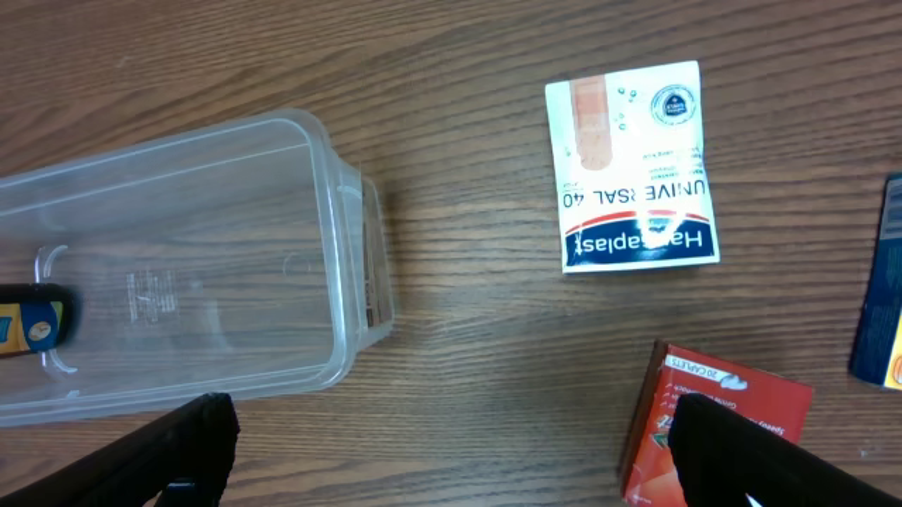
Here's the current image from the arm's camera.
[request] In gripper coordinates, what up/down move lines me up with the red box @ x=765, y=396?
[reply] 8.8 cm down
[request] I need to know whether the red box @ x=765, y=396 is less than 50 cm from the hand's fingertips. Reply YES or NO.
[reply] YES
